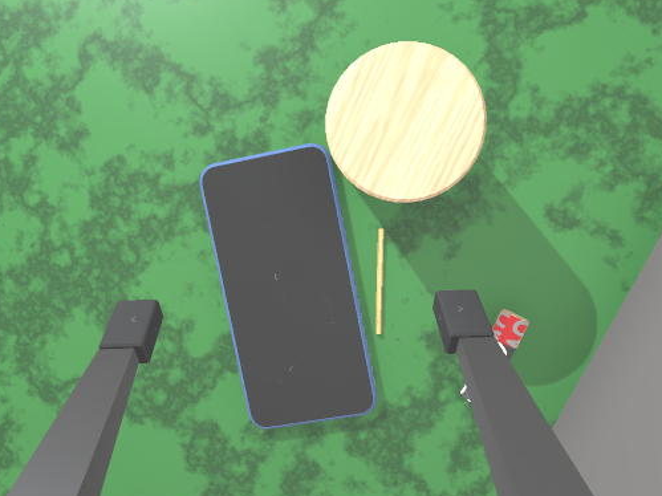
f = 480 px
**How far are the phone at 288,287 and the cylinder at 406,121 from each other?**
~115 mm.

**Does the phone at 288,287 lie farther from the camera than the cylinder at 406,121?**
Yep.

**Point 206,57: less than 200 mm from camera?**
Nope.

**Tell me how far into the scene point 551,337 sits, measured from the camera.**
~257 mm.

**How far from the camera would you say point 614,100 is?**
~241 mm.

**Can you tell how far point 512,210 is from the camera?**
~250 mm.

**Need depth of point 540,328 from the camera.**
~257 mm.

